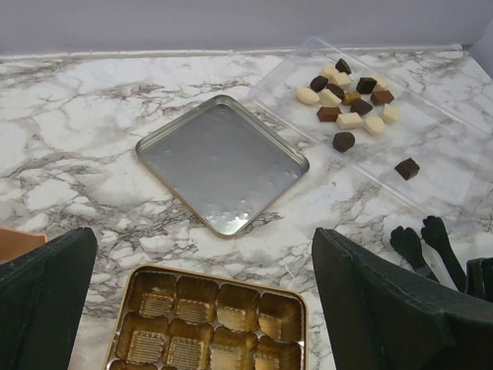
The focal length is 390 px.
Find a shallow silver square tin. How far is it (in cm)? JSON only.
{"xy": [222, 160], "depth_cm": 54.4}
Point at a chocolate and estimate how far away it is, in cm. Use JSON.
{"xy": [355, 107], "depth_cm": 63.8}
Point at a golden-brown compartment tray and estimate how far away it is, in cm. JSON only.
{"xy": [203, 341], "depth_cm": 38.5}
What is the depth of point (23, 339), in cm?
9.4
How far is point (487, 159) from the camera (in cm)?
64.0
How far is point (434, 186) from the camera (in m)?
0.58
